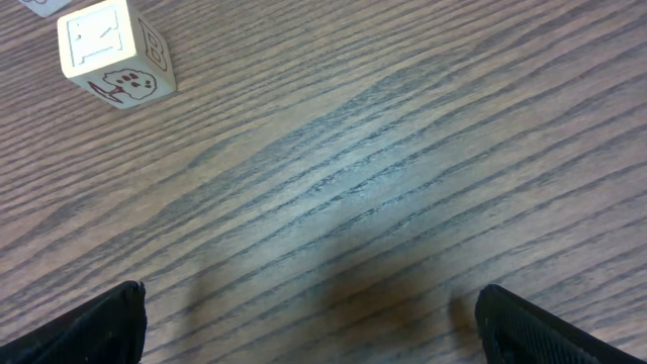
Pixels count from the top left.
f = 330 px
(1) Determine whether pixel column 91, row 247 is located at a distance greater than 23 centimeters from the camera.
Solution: no
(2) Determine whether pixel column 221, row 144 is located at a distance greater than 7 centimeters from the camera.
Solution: yes
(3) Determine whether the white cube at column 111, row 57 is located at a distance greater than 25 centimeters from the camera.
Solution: no
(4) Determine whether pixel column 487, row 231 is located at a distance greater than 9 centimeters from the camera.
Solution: yes
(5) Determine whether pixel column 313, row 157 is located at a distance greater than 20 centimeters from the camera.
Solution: no
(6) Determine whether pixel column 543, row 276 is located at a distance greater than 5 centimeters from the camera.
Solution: yes
